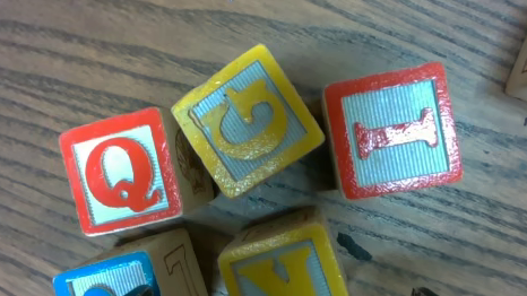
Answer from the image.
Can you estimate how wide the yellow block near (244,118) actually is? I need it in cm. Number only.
2.9

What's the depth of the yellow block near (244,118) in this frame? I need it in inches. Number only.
3.6

